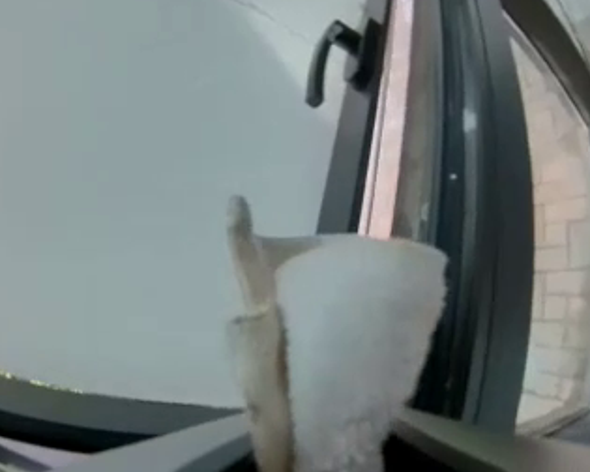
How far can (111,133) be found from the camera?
0.195 metres

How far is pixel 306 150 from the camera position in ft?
0.873

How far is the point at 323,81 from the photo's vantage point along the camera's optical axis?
0.260 m

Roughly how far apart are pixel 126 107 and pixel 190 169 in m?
0.073

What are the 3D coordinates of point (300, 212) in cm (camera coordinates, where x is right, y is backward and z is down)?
(0.5, -25.4, -2.1)

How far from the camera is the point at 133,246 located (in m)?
0.193

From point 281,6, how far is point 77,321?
1.212ft

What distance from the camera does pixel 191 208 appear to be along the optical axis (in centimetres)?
21.5

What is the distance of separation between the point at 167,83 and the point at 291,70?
0.124m

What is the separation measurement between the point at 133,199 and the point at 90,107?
8.4 centimetres

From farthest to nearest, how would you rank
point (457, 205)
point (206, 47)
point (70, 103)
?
point (206, 47), point (70, 103), point (457, 205)

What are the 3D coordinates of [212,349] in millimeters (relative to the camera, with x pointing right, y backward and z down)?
(-67, -212, 90)

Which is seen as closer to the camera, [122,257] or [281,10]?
[122,257]

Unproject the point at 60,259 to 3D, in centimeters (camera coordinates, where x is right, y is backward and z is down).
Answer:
(-16.3, -16.8, 1.3)

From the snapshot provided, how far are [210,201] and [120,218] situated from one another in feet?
0.225

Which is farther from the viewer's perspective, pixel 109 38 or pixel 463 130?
pixel 109 38

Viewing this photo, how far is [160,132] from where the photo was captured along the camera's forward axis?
212mm

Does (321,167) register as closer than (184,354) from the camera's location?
No

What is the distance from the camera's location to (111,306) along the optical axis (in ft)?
0.592

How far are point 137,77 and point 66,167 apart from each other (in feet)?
0.304

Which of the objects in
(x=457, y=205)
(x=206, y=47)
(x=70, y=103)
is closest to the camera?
(x=457, y=205)

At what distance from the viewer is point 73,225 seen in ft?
0.575

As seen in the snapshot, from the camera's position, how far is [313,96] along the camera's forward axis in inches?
10.10
